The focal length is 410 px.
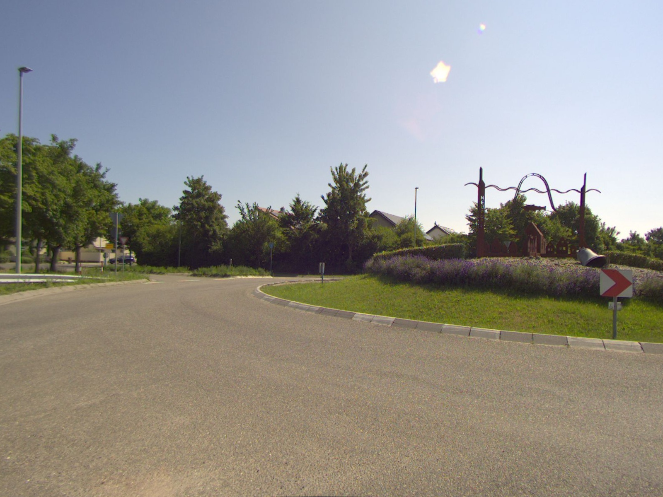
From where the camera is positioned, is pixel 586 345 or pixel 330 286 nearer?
pixel 586 345

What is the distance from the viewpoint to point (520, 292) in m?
10.6

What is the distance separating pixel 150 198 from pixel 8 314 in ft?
182

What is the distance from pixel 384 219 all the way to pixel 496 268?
153 ft

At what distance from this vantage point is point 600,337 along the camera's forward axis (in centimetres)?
673

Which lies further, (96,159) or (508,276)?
(96,159)

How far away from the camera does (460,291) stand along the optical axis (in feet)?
36.3

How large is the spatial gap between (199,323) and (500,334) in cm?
563

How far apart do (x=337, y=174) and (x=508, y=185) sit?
86.4 feet

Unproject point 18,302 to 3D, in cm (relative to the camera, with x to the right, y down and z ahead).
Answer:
(-842, 140, 1078)

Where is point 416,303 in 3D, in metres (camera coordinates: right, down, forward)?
(2.24, 1.40, 10.81)

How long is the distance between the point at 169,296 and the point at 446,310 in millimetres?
8261

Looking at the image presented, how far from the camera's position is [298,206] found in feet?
140

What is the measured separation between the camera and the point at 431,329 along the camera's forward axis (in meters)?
7.67

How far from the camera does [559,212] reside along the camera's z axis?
61605mm

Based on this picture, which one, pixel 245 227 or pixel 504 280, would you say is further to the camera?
pixel 245 227

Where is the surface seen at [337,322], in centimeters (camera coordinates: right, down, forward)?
(13, 140, 809)

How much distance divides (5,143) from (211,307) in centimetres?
1759

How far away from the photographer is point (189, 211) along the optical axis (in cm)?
5017

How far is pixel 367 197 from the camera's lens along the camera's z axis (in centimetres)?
4396

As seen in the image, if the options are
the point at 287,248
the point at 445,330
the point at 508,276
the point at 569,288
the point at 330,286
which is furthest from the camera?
the point at 287,248

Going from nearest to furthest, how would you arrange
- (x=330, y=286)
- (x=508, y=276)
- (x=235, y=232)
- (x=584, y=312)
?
(x=584, y=312), (x=508, y=276), (x=330, y=286), (x=235, y=232)

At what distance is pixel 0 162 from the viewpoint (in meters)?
19.4
